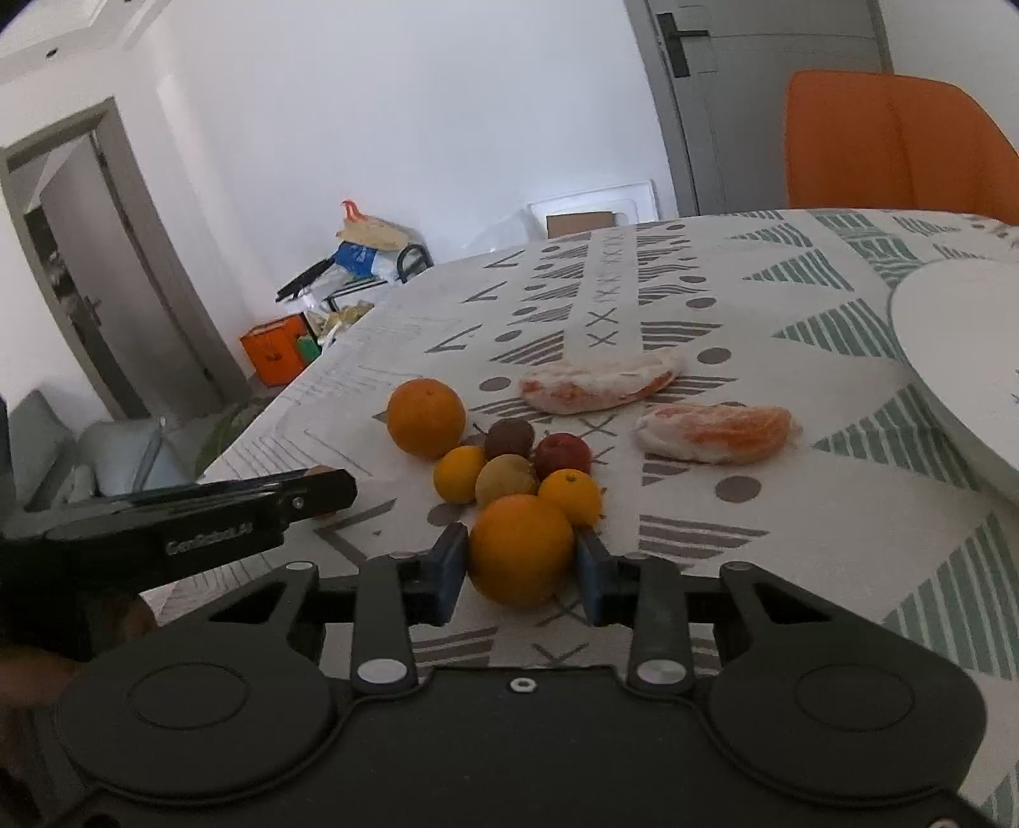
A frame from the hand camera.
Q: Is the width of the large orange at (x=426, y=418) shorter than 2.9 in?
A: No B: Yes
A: B
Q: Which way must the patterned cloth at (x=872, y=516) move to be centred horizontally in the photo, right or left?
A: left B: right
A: A
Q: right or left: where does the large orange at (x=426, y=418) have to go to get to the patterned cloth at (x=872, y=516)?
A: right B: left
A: A
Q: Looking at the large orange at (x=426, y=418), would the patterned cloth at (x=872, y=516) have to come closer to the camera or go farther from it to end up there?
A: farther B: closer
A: A
